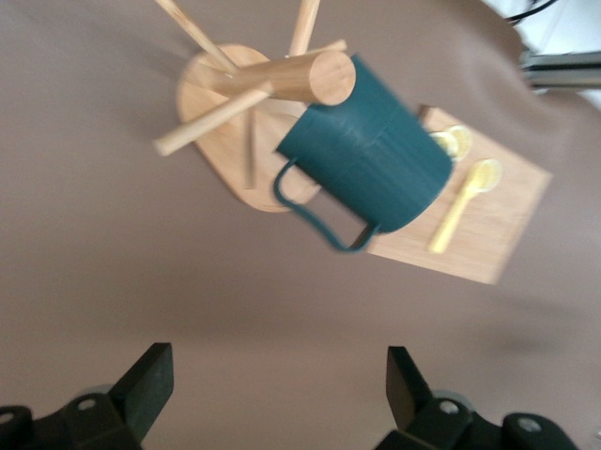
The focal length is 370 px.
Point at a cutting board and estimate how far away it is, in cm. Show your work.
Position in the image: (495, 217)
Edges: (430, 268), (501, 144)
Size in pixels = √((501 - 430)² + (268 - 144)²) = 143 px
Actual size ≈ 24.2 cm
Depth = focal length · actual size / size in pixels = 370 · 24.2 / 143 = 62.6 cm
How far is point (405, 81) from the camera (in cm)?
51.3
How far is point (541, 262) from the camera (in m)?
0.795
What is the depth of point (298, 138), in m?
0.211
